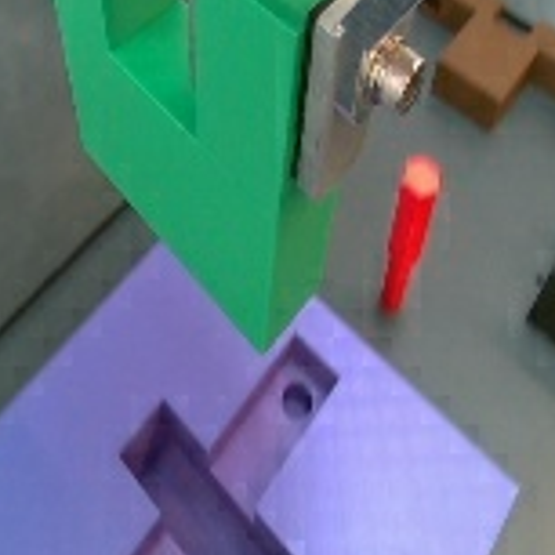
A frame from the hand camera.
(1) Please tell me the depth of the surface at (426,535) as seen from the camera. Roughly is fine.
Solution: about 30 cm
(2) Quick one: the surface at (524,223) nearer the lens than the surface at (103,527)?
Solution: nope
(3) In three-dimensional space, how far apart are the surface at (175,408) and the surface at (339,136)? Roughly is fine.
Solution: about 21 cm
